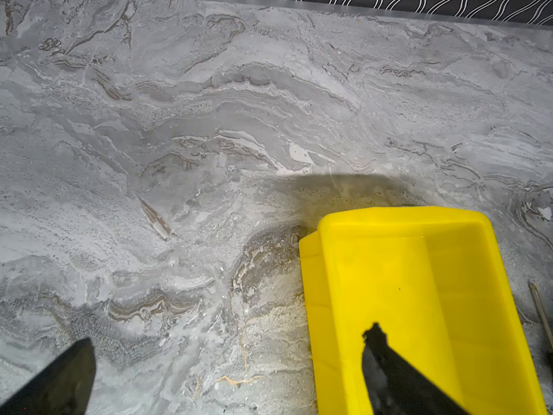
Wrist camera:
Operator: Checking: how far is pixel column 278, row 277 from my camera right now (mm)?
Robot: 302 mm.
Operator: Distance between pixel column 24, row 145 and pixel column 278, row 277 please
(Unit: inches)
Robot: 12.0 in.
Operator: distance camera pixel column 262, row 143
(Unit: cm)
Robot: 33.8 cm.
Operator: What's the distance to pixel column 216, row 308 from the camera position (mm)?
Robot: 275 mm.
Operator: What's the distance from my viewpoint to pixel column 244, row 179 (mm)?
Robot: 320 mm.
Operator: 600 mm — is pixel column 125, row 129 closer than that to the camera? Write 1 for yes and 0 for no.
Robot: 1
